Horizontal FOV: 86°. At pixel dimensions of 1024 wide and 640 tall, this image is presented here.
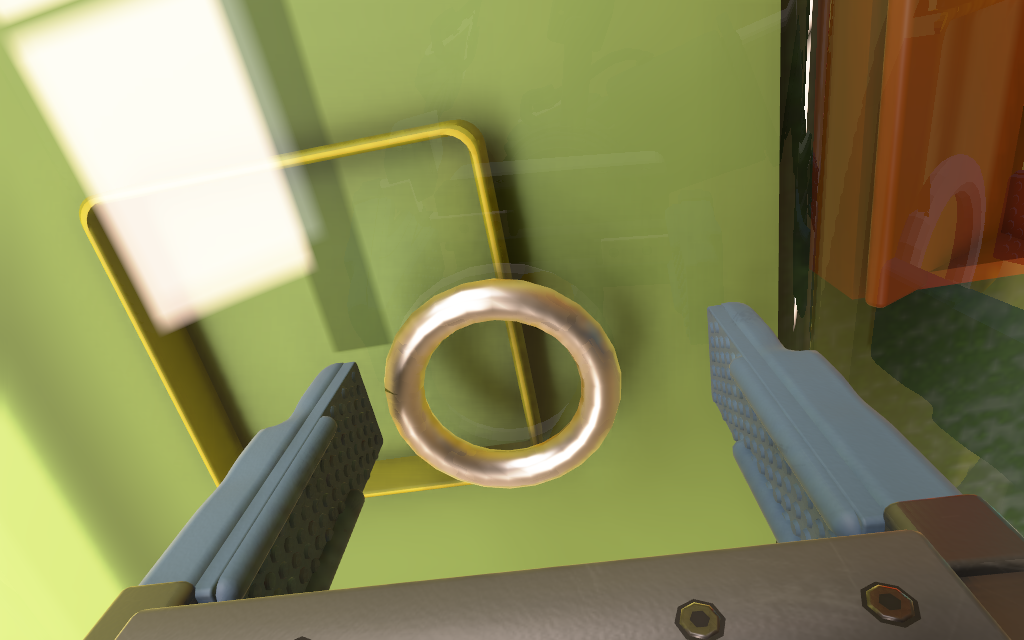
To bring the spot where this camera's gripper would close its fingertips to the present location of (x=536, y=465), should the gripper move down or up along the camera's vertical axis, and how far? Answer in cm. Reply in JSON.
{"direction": "down", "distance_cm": 2.9}

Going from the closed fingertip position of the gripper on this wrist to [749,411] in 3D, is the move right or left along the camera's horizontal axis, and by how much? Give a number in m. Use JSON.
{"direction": "right", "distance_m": 0.044}

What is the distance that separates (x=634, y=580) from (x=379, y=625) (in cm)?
2.9

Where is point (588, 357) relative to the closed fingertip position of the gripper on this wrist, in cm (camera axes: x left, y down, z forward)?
(-1.5, -0.6, 0.2)

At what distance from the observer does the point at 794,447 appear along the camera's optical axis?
89 mm

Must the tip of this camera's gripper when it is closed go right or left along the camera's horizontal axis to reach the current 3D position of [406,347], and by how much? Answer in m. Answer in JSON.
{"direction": "left", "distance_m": 0.036}

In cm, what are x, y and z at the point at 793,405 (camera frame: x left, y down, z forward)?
(-5.0, 1.5, 9.8)

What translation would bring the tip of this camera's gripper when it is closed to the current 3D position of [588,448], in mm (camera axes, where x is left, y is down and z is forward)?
(-17, 23, 14)

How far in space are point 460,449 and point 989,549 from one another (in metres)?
0.132

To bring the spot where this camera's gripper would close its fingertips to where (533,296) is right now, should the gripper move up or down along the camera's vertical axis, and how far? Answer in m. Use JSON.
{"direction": "up", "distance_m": 0.023}

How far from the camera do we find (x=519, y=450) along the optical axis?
0.178 metres

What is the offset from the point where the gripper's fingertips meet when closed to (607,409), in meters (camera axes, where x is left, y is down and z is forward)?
(-0.022, 0.010, 0.008)

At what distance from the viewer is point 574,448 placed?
16.7 centimetres

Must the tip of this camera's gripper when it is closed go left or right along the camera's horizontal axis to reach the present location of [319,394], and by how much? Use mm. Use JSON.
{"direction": "left", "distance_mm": 54}

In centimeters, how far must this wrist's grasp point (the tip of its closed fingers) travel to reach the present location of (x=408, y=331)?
3.8

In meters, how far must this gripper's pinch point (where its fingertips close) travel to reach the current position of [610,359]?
0.023

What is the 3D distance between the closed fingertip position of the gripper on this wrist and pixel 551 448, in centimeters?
3.1

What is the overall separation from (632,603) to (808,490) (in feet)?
0.137

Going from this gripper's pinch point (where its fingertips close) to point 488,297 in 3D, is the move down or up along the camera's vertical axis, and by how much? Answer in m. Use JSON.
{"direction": "up", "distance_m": 0.022}

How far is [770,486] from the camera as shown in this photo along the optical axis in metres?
0.111
